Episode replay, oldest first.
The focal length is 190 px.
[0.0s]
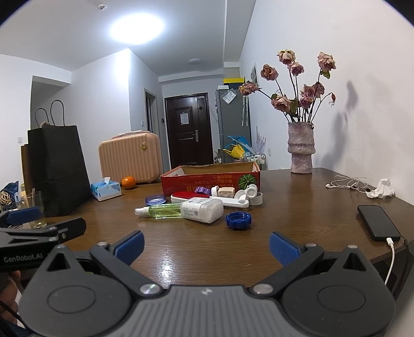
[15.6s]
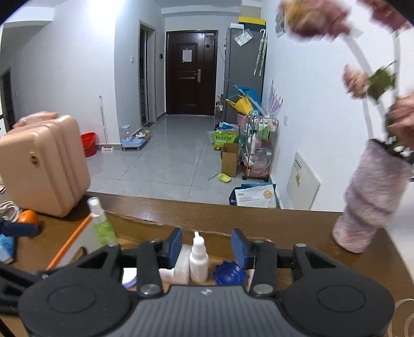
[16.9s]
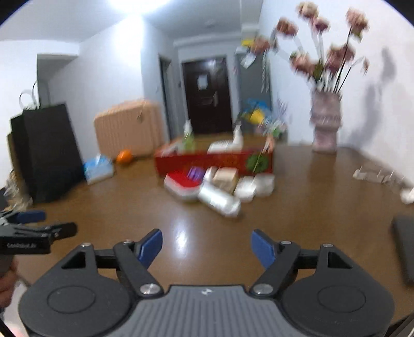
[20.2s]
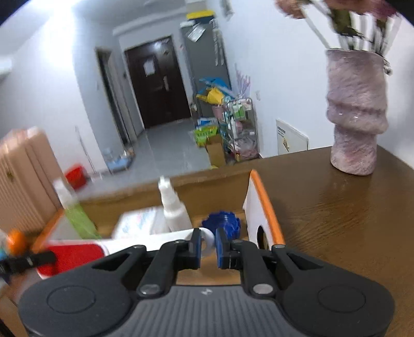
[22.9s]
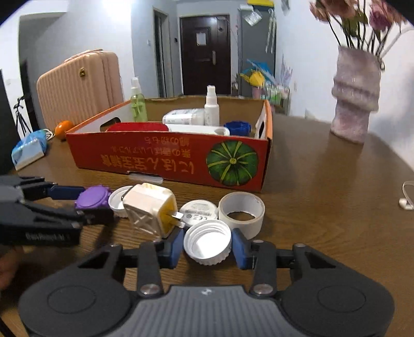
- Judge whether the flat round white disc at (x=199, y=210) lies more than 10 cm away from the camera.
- yes
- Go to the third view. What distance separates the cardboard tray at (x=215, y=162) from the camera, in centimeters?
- 49.1 cm
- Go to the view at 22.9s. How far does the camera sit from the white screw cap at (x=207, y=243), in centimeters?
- 14.8 cm
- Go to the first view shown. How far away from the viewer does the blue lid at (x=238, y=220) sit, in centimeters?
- 38.4 cm
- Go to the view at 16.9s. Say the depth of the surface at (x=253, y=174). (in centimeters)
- 48.0 cm
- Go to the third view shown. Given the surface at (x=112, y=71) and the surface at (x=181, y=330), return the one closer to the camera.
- the surface at (x=181, y=330)
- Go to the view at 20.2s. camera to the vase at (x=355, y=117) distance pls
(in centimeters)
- 24.0 cm
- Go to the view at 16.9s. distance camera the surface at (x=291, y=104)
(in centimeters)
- 174.6 cm
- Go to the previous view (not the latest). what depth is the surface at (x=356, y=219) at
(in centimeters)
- 22.0 cm
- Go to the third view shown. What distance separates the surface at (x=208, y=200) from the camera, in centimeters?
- 37.5 cm
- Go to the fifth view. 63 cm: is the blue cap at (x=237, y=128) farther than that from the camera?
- no
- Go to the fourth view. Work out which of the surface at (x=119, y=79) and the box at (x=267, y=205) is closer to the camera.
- the box at (x=267, y=205)
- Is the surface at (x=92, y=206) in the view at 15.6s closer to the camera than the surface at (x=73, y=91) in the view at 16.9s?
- yes
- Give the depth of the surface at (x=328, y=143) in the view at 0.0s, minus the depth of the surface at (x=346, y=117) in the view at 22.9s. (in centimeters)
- 50.3 cm
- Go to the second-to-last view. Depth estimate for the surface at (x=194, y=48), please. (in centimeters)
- 221.3 cm
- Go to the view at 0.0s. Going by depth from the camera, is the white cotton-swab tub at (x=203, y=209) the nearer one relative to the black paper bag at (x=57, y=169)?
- yes
